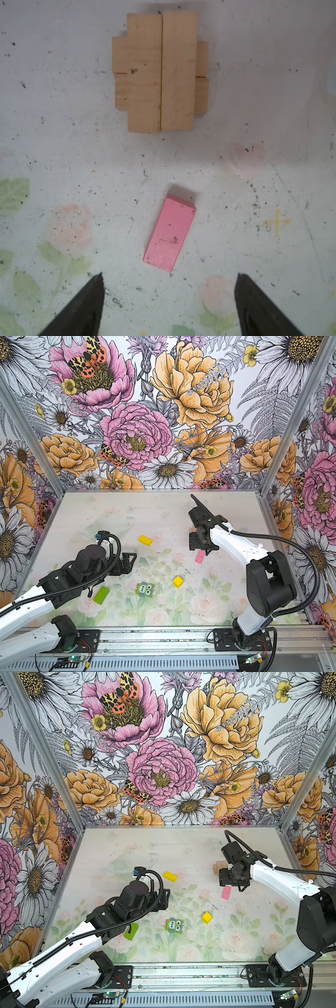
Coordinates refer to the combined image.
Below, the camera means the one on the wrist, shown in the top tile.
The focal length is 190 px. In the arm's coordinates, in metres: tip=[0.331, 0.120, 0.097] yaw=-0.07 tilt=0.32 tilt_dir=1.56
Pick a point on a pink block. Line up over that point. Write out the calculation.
Pink block: pixel (170, 234)
Where the gripper would land: (169, 226)
Offset right in the picture ≈ -0.001 m
Offset up in the picture ≈ -0.007 m
Picture right, in the arm's axes = (cos(yaw), sin(yaw)) = (cos(-0.07), sin(-0.07)) = (0.998, -0.070)
Picture up, in the arm's axes = (-sin(yaw), cos(yaw)) = (0.070, 0.998)
Move = offset right × picture right + offset up × picture up = -0.001 × (0.998, -0.070) + (-0.007) × (0.070, 0.998) = (-0.001, -0.007) m
Goal = tip + move = (0.331, 0.120) + (-0.001, -0.007) = (0.330, 0.113) m
Distance to move = √((-0.001)² + (-0.007)²) = 0.007 m
Lined up already (within 0.02 m)? 0.007 < 0.02, so yes
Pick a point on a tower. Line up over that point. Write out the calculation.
Tower: pixel (161, 71)
Where the gripper would land: (169, 226)
Offset right in the picture ≈ -0.006 m
Offset up in the picture ≈ 0.114 m
Picture right, in the arm's axes = (cos(yaw), sin(yaw)) = (cos(-0.07), sin(-0.07)) = (0.998, -0.070)
Picture up, in the arm's axes = (-sin(yaw), cos(yaw)) = (0.070, 0.998)
Move = offset right × picture right + offset up × picture up = -0.006 × (0.998, -0.070) + 0.114 × (0.070, 0.998) = (0.002, 0.114) m
Goal = tip + move = (0.331, 0.120) + (0.002, 0.114) = (0.333, 0.234) m
Distance to move = √(0.002² + 0.114²) = 0.114 m
Lined up already (within 0.02 m)? 0.114 ≥ 0.02, so no
